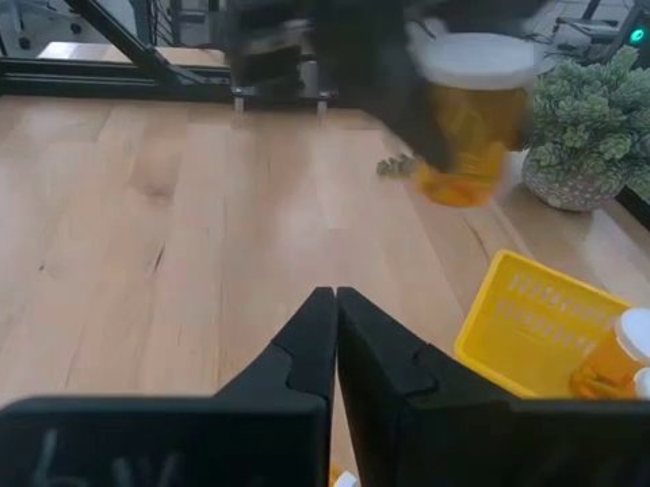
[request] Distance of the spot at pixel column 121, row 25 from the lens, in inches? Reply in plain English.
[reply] The spot at pixel column 121, row 25 sits about 19.1 inches away.
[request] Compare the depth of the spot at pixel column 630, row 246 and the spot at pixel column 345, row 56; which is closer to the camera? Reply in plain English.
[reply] The spot at pixel column 345, row 56 sits closer.
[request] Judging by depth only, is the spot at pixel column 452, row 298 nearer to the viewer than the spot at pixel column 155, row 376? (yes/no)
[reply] no
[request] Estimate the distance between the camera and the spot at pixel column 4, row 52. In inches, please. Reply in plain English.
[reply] 19.9 inches or so.
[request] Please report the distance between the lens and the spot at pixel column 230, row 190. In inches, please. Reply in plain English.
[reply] Roughly 16.7 inches from the viewpoint.
